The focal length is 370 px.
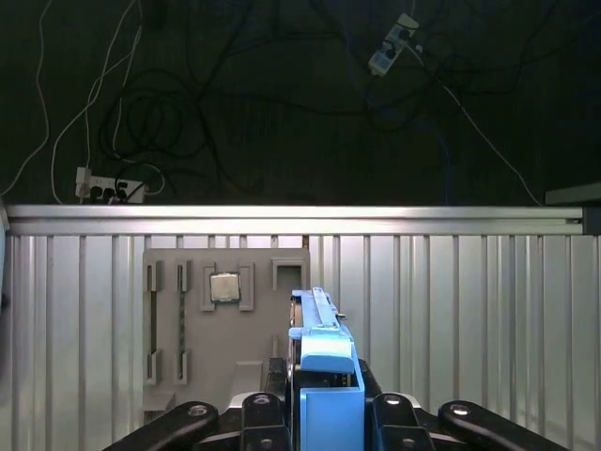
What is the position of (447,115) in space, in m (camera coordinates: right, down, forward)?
(0.535, -0.420, 1.346)

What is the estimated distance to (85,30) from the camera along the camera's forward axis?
1.286 m

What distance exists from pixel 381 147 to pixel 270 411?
1.315 meters

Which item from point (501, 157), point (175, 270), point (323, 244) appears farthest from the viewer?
point (501, 157)

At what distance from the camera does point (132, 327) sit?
46.3 centimetres

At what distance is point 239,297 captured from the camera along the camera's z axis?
451 millimetres

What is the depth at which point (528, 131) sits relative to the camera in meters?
1.365

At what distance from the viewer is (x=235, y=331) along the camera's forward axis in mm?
459

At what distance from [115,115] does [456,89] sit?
122.2cm

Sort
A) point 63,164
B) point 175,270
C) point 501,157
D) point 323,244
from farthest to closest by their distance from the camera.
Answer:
point 501,157 → point 63,164 → point 323,244 → point 175,270

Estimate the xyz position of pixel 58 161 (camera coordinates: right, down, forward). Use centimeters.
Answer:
(-83.5, -23.9, 126.9)

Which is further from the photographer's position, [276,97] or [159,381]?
[276,97]

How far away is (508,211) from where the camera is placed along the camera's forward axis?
1.606 ft

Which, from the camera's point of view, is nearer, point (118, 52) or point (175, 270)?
point (175, 270)

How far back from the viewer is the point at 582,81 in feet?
4.502

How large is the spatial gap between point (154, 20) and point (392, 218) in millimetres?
1255

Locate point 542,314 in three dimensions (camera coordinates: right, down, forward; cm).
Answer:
(32.6, 11.3, 49.6)

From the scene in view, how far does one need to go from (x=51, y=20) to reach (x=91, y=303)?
4.322 ft

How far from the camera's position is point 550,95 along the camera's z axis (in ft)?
4.484

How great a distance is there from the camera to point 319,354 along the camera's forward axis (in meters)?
0.124

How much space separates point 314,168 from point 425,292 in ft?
2.926

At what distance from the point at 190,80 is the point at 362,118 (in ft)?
2.036
